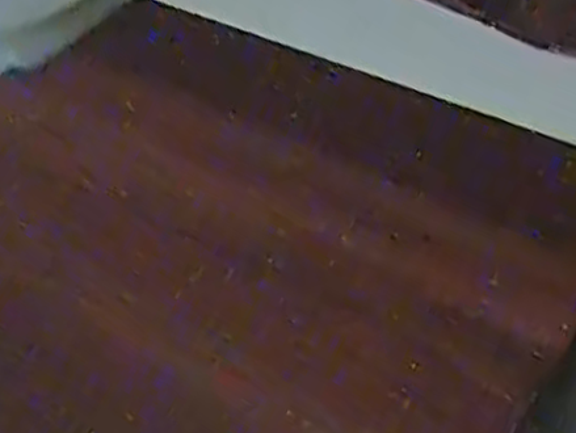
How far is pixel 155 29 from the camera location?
53.1 centimetres

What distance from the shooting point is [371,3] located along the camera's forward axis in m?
0.599

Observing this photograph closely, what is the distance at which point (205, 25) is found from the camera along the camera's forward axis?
1.764ft

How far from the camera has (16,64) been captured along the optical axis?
52.2cm
